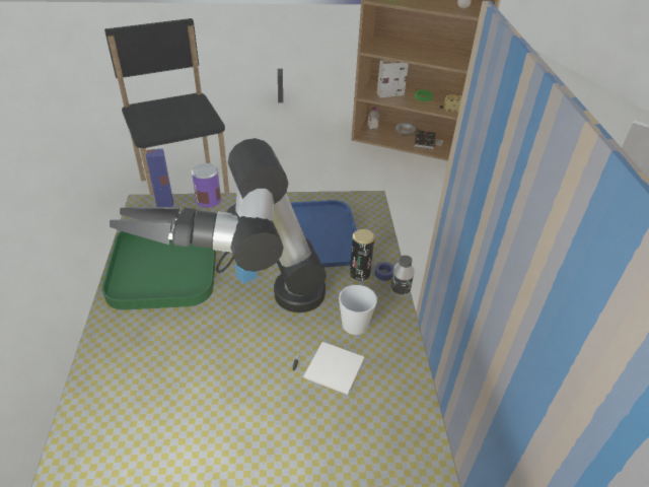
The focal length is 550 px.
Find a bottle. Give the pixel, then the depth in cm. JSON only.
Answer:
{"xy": [403, 277], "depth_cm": 129.1}

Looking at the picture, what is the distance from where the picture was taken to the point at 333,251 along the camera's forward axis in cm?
145.7

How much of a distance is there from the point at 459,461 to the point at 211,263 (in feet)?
3.013

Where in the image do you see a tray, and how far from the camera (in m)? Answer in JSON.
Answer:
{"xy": [157, 274], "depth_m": 1.371}

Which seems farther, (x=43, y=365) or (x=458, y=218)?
(x=43, y=365)

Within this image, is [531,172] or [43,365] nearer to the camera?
[531,172]

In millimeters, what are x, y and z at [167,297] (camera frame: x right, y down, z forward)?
(-367, 127, 1276)

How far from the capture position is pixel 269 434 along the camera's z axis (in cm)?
105.9

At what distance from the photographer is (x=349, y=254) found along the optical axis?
1.450 meters

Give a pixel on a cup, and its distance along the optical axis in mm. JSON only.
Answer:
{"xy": [356, 302], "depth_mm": 1270}

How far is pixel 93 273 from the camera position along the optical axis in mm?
2541

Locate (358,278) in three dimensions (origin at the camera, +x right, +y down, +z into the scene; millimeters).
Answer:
(85, 88, 1368)

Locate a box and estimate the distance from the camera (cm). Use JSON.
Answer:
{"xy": [159, 178], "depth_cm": 150.2}

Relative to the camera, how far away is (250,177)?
3.293 feet

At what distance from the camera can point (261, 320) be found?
4.181ft

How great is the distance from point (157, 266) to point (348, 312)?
527 millimetres

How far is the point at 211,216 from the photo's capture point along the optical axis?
3.342ft

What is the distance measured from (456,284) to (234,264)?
2.105 ft

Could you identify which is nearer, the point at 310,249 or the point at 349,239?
the point at 310,249

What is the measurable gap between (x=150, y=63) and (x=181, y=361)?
200.8 centimetres

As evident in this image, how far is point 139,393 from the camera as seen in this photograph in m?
1.119
